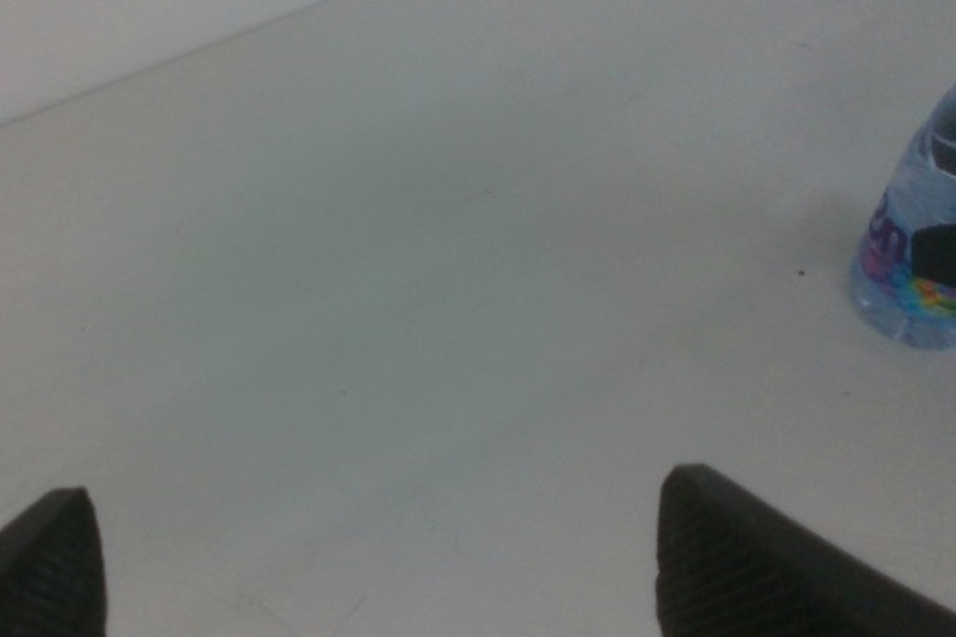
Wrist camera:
What's the horizontal offset of the bottle located at column 944, row 190 from the tool tip in this view?
[a] right: 22 cm [b] left: 22 cm
=> [a]
What's the approach-axis offset to the bottle located at column 944, row 190 from the fingertips?
[a] 24 cm [b] 43 cm [c] 78 cm
=> [a]
